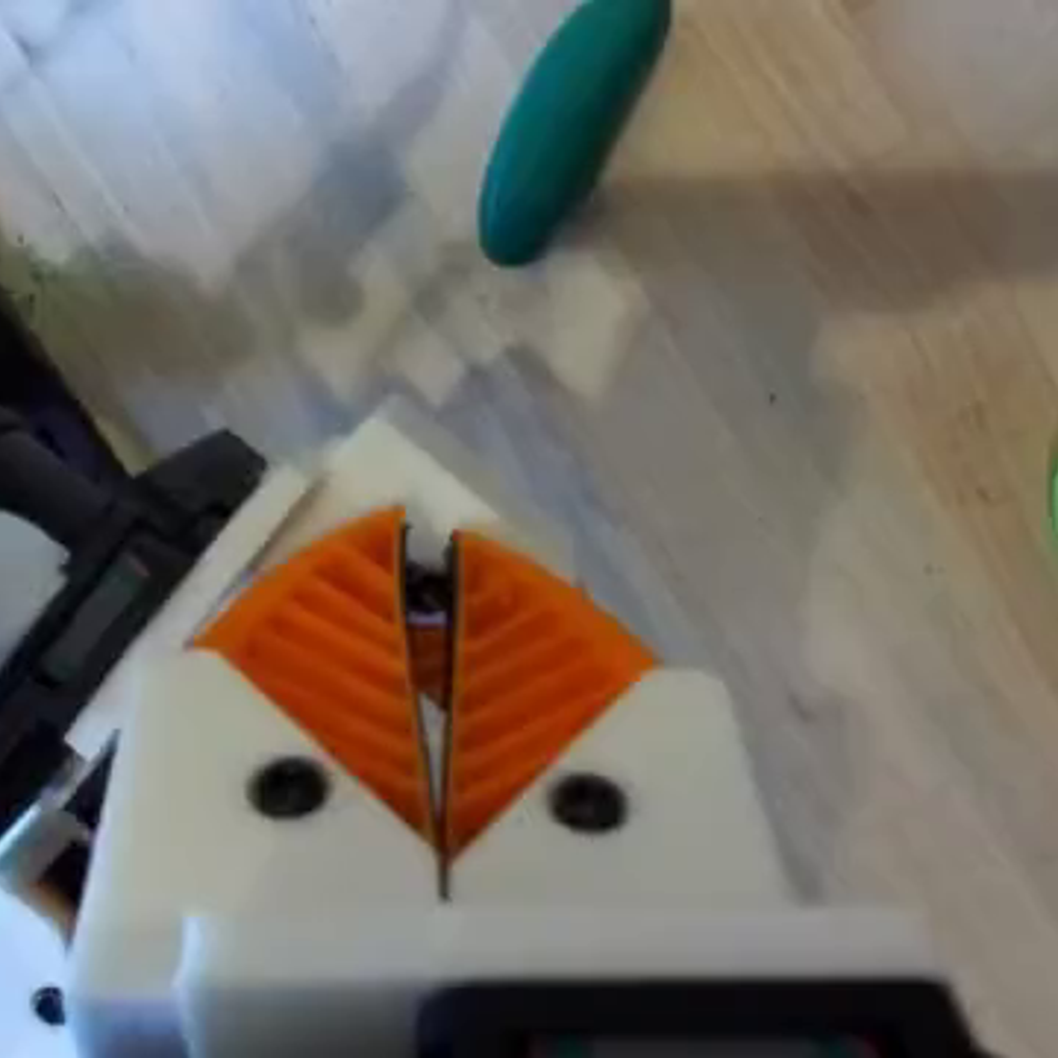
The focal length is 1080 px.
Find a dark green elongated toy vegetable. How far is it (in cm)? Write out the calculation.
Pixel: (586, 83)
Edges: (516, 97), (613, 146)
Span in the image = √((613 - 516)² + (146 - 97)²) = 109 px
Real span ≈ 3.2 cm
Distance from the camera = focal length · real span / span in the image = 1080 · 3.2 / 109 = 31.7 cm
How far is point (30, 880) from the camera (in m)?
0.234
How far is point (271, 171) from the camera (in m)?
0.364
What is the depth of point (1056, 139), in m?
0.318
